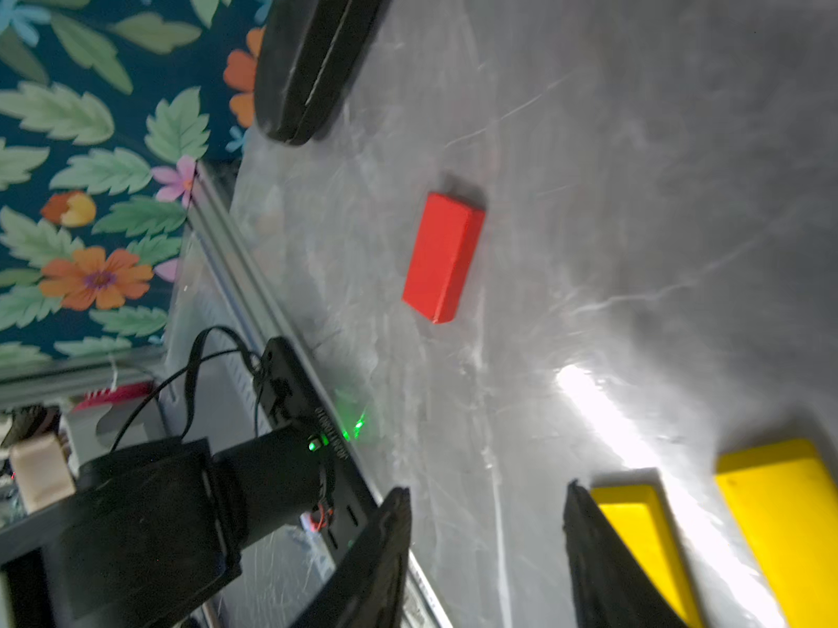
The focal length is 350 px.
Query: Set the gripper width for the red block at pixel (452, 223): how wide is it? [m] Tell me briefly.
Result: Measured across, the red block at pixel (452, 223) comes to 0.031 meters.
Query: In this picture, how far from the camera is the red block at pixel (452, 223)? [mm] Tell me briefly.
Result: The red block at pixel (452, 223) lies at roughly 173 millimeters from the camera.
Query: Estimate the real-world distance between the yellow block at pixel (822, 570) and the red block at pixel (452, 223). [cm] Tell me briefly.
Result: The yellow block at pixel (822, 570) and the red block at pixel (452, 223) are 17.7 centimeters apart.
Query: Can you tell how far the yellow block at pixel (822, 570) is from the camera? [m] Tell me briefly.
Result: The yellow block at pixel (822, 570) lies at roughly 0.110 meters from the camera.
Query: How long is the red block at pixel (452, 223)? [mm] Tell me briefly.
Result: The real-world length of the red block at pixel (452, 223) comes to approximately 57 millimeters.
